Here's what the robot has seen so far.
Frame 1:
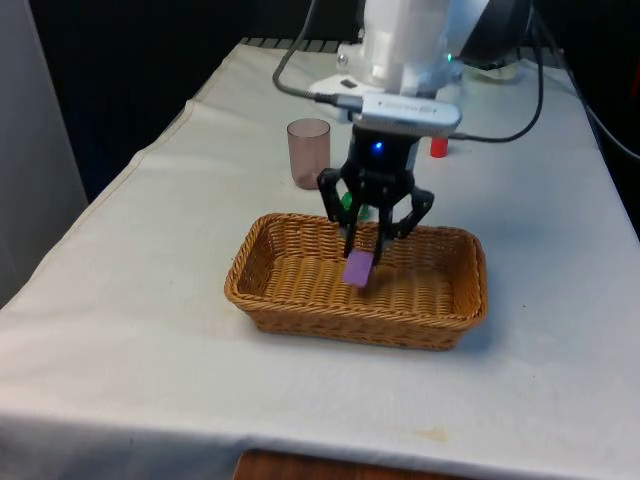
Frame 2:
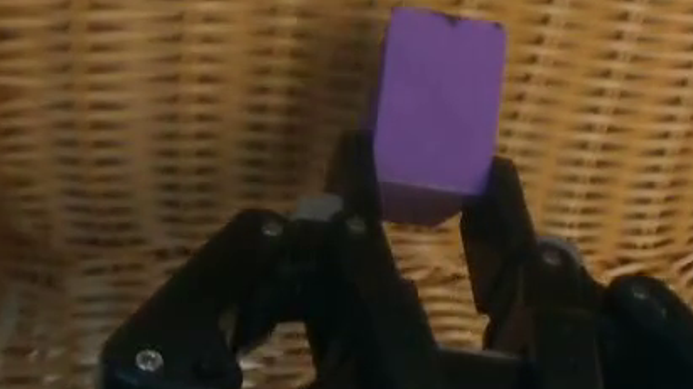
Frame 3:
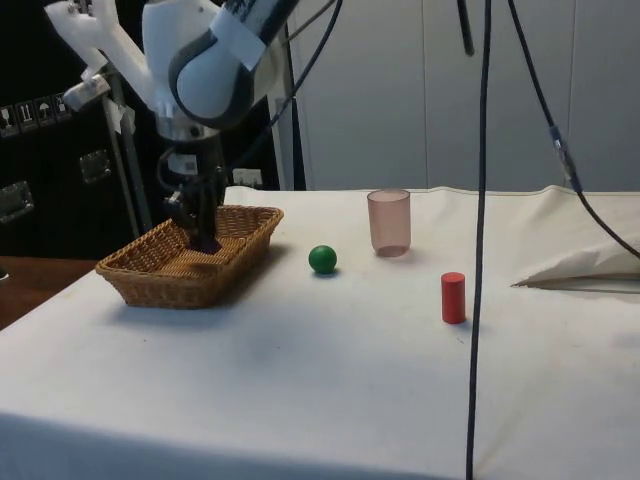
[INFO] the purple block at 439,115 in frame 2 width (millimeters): 27
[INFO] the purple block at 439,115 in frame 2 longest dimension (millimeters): 46
